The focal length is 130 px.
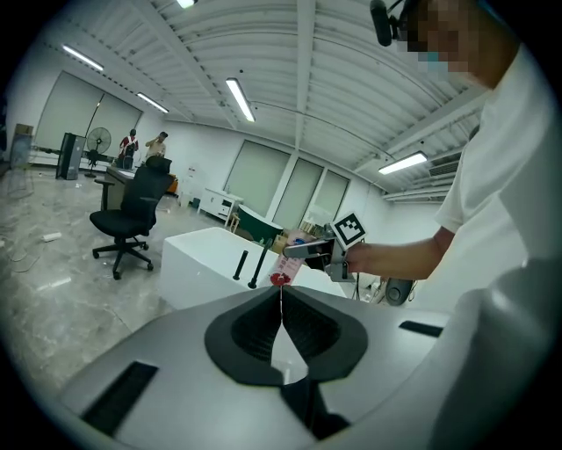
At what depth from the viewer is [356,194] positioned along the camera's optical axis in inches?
139.40

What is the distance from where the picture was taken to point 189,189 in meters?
3.567

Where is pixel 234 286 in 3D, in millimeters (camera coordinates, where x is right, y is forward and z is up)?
(-280, 732, -377)

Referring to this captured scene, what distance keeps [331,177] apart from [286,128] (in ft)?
5.989

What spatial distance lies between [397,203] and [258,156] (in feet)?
14.644

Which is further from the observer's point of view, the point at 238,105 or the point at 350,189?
the point at 350,189

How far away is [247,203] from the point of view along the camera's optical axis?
151.41 inches

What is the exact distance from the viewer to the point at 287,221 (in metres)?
3.831

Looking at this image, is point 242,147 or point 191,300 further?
point 242,147

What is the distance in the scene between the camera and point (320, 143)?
119.17 inches

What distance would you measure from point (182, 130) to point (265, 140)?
333.2 cm

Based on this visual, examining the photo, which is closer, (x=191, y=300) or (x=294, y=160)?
(x=191, y=300)

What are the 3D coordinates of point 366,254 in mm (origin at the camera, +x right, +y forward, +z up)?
(188, 260, -66)

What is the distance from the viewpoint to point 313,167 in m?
3.609

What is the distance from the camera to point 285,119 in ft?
8.390

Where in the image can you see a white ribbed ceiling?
[351,69]

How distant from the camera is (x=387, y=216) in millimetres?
3518

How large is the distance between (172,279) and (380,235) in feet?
15.796
